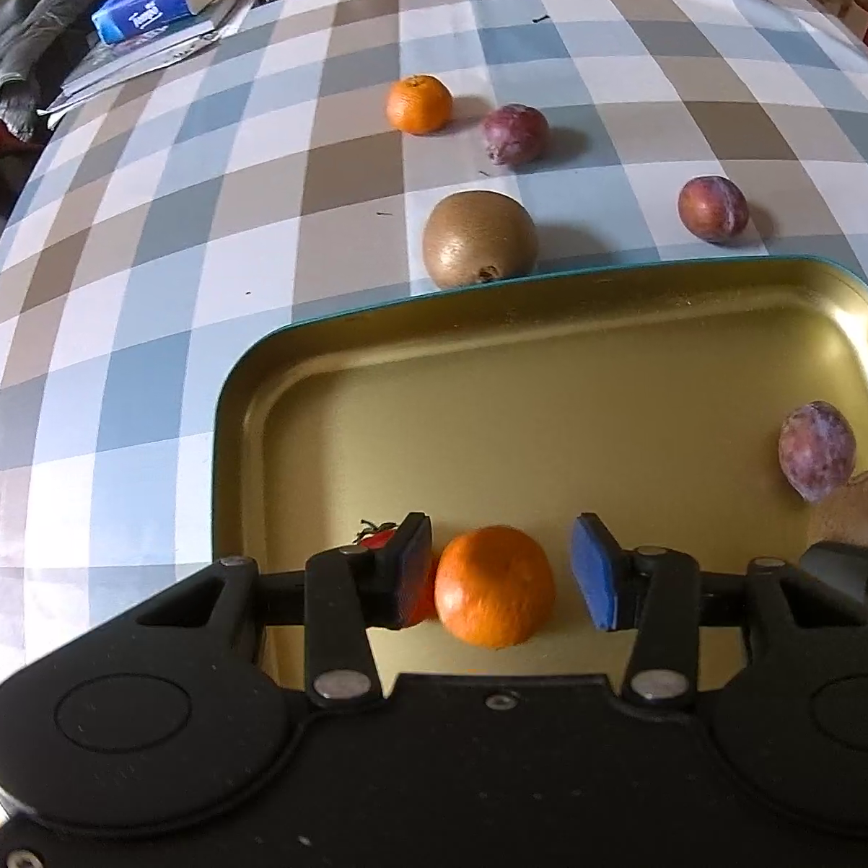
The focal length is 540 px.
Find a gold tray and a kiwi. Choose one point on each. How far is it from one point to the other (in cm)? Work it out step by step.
Gold tray: at (633, 397), depth ~ 23.1 cm
Kiwi: at (477, 234), depth ~ 21.5 cm
Difference across the image ~ 9.5 cm
Depth difference = 23.1 - 21.5 = 1.6 cm
Distance = sqrt(difference across the image**2 + depth difference**2) = sqrt(9.5**2 + 1.6**2) = 9.6 cm
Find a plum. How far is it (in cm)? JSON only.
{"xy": [817, 442], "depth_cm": 18.9}
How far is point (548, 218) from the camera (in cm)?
27.5
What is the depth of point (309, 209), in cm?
28.9
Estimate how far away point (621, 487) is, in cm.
21.7
